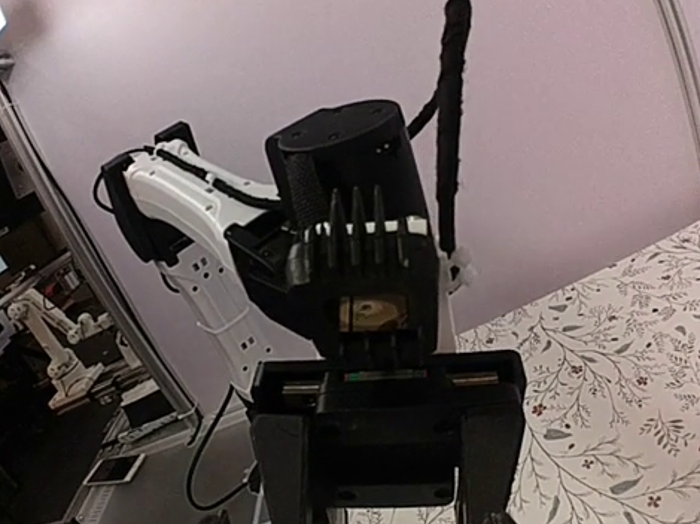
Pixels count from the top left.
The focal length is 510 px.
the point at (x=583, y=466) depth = 44.5 centimetres
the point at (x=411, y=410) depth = 16.3 centimetres
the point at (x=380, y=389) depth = 17.1 centimetres
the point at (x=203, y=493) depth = 67.7 centimetres
